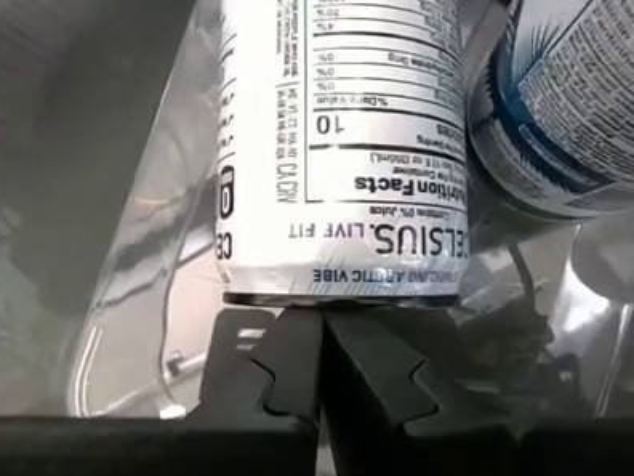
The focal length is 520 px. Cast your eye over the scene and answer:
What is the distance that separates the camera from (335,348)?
8.4cm

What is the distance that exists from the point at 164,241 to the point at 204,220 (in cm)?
1.5

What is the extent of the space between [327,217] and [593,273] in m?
0.101

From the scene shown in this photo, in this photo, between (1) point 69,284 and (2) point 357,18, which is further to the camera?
(1) point 69,284

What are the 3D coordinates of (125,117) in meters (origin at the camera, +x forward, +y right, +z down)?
(0.172, -0.066, -0.041)

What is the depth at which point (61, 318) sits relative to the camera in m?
0.166

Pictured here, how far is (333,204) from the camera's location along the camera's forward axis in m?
0.094

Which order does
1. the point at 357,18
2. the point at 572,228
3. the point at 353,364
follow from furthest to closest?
the point at 572,228, the point at 357,18, the point at 353,364

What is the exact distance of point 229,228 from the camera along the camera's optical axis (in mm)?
100

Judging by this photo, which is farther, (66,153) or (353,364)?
(66,153)

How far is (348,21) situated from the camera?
9.5 centimetres

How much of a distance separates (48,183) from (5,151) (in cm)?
2.1

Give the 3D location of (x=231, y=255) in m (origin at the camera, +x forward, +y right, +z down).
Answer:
(0.100, -0.017, 0.003)

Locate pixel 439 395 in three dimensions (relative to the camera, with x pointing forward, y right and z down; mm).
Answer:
(66, 15, 19)

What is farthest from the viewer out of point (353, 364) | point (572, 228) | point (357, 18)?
point (572, 228)

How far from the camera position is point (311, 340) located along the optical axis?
81 millimetres

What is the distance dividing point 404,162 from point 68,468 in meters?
0.076

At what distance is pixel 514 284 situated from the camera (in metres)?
0.156

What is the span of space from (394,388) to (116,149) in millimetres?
139

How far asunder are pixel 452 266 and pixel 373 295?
17mm

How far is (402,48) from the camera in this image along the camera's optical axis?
9.7cm

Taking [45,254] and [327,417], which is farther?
[45,254]

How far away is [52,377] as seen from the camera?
0.543ft
